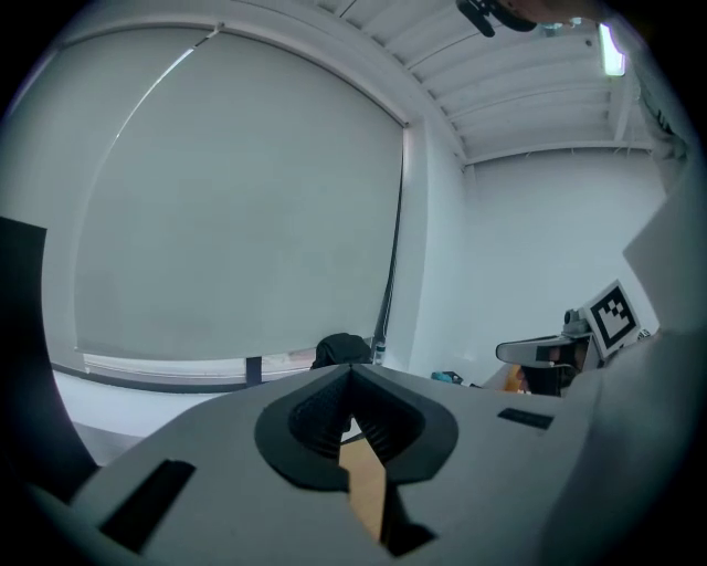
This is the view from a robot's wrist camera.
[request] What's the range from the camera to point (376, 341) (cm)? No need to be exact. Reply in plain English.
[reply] Along the camera's viewing axis, point (376, 341) is 122 centimetres out.
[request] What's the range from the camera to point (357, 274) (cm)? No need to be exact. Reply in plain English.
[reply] Along the camera's viewing axis, point (357, 274) is 101 centimetres out.
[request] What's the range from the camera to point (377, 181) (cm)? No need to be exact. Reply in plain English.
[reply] Along the camera's viewing axis, point (377, 181) is 103 centimetres out.
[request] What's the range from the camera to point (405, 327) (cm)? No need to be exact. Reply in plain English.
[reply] Along the camera's viewing axis, point (405, 327) is 109 centimetres out.
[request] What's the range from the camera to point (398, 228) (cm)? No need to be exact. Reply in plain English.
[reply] Along the camera's viewing axis, point (398, 228) is 123 centimetres out.
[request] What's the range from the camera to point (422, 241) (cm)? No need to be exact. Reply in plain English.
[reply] Along the camera's viewing axis, point (422, 241) is 105 centimetres out.
